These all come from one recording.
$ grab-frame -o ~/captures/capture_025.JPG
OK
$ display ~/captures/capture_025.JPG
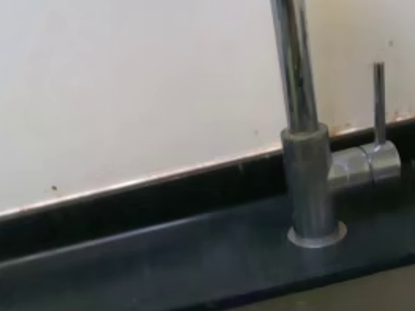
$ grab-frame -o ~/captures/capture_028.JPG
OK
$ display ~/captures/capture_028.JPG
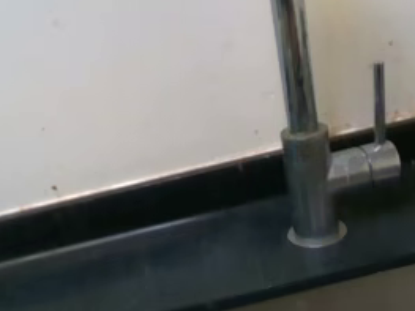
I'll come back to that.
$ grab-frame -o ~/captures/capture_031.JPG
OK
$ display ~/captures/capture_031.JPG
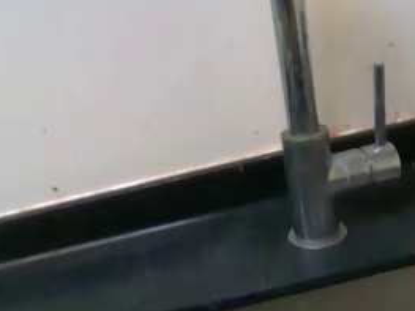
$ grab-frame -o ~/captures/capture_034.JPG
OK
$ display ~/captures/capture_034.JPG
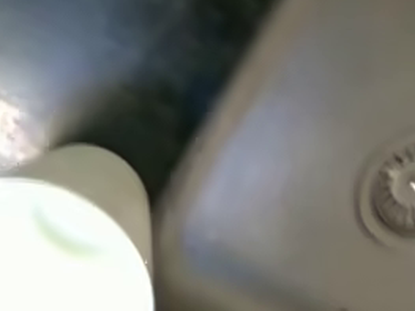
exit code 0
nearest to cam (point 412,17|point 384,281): point 412,17
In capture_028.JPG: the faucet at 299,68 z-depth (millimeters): 361
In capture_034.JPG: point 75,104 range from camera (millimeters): 222
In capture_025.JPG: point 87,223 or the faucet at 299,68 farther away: point 87,223
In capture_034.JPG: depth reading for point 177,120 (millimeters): 226
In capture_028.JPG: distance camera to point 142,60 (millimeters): 447
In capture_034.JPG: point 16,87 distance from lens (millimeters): 219
